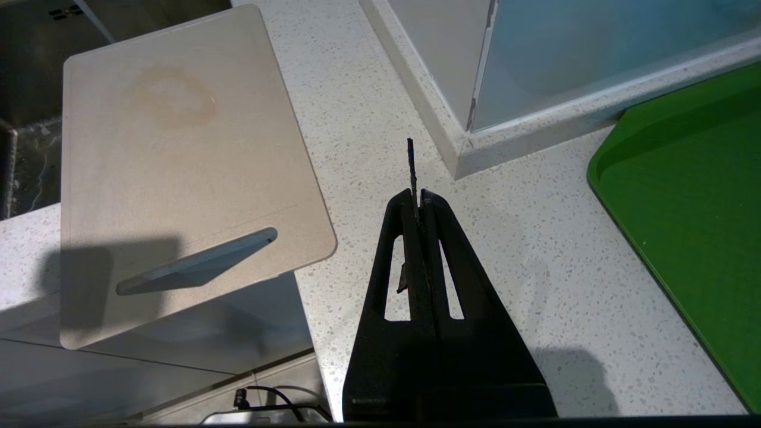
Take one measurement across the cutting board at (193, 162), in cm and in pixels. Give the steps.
Physical size ≈ 24.7 cm
Edge pixels: (61, 207), (298, 127)
Size in pixels = √((298 - 61)² + (207 - 127)²) = 250 px
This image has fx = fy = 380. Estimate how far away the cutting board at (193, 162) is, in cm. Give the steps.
Depth = focal length × physical size / size in pixels = 380 × 24.7 / 250 = 37.5 cm
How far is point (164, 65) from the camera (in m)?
0.466
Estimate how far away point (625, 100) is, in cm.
36.6
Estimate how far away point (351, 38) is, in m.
0.476
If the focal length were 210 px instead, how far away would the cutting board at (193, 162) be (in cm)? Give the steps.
Depth = focal length × physical size / size in pixels = 210 × 24.7 / 250 = 20.7 cm
